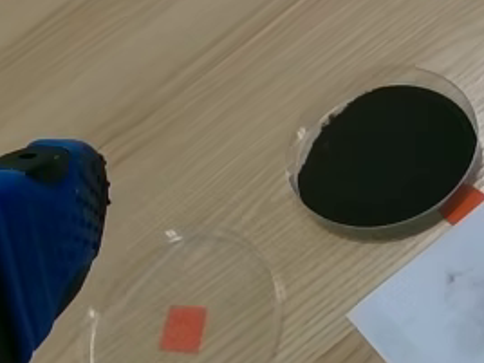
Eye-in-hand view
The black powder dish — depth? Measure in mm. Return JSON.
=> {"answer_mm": 322}
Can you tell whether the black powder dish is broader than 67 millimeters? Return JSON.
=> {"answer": true}
